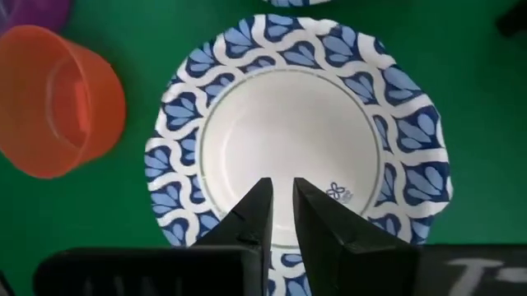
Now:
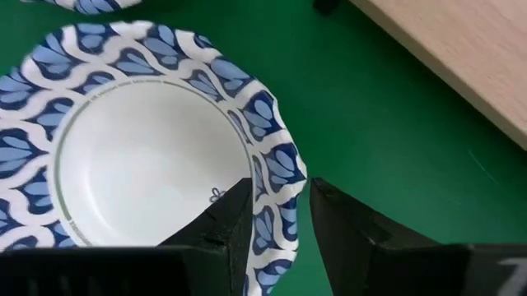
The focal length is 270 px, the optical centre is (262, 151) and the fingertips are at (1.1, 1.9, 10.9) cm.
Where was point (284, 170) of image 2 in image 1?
[430, 187]
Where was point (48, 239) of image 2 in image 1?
[188, 188]
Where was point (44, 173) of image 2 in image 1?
[195, 133]
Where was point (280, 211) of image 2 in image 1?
[411, 224]
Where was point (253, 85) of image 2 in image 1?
[422, 99]
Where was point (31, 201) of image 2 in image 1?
[183, 153]
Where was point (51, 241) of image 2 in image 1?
[189, 190]
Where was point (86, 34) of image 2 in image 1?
[275, 25]
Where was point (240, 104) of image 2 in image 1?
[398, 112]
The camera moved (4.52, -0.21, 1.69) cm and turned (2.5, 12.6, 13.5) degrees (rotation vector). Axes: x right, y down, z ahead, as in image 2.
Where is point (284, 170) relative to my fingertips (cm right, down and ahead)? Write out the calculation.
In image 1: (430, 187)
Lens distortion: small
With the camera's turn undone = (430, 187) rotated by (-2.5, -12.6, -13.5) degrees = (362, 165)
Shift in x = 362 - 284 = 78 px
Pixels from centre = 362 - 262 = 100 px
Depth = (focal length * move right - pixels from centre * move ahead) / shift = (270 * 4.52 - 100 * 1.69) / 78 = (1220.4 - 169) / 78 = 1051.4 / 78 = 13.5 cm
Right of the camera = (x - centre x) * depth / focal length = (284 - 262) * 13.5 / 270 = 1.1 cm
Down from the camera = (y - centre y) * depth / focal length = (170 - 151) * 13.5 / 270 = 0.9 cm
From the fingertips = (right, down, depth) - fingertips = (1.1, 0.9, 13.5) - (1.1, 1.9, 10.9) = (0.0, -1.0, 2.6) cm
Between the fingers? no
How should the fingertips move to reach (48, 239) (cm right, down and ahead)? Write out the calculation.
In image 1: (188, 188)
Lens distortion: small
With the camera's turn undone = (188, 188) rotated by (-2.5, -12.6, -13.5) degrees = (132, 229)
Shift in x = 132 - 48 = 84 px
Pixels from centre = 132 - 262 = -130 px
Depth = (focal length * move right - pixels from centre * move ahead) / shift = (270 * 4.52 - (-130) * 1.69) / 84 = (1220.4 - (-219.7)) / 84 = 1440.1 / 84 = 17.1 cm
Right of the camera: about -13.8 cm
Down from the camera: about 5.7 cm
From the fingertips = (right, down, depth) - fingertips = (-13.8, 5.7, 17.1) - (1.1, 1.9, 10.9) = (-14.9, 3.8, 6.2) cm
Between the fingers? no
